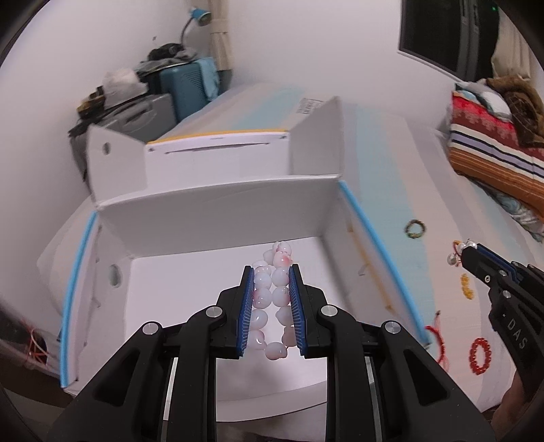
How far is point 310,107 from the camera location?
0.865 metres

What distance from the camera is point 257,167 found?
458mm

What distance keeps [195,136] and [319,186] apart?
31.3 centimetres

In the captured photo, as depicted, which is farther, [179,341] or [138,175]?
[138,175]

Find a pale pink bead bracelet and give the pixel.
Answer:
(272, 303)

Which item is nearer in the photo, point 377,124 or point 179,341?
point 179,341

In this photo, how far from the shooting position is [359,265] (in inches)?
9.16

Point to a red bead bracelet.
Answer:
(480, 355)

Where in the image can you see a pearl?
(452, 260)

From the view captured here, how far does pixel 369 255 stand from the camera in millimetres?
208

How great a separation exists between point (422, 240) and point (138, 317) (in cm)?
52.2

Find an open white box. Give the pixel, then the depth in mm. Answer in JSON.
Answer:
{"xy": [218, 217], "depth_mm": 268}

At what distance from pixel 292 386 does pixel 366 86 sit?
128.9cm

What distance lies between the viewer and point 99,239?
20.1 cm

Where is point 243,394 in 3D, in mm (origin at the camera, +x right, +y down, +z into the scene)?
(-31, 198, 179)

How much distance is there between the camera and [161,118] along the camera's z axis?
0.720 meters

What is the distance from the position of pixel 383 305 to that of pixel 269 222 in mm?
186

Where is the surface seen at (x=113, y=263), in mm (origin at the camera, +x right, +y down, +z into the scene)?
(-222, 57, 230)

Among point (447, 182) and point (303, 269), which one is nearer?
point (303, 269)

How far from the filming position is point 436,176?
0.563m

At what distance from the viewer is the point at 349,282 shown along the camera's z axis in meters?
0.261
